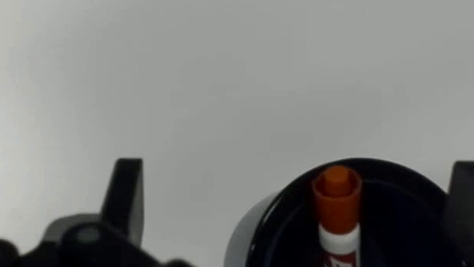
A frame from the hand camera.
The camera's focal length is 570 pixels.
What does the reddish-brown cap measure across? About 0.7 inches, judging by the image.
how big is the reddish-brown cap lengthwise About 1.1 inches, I think.
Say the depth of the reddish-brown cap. The reddish-brown cap sits about 8.6 inches away.
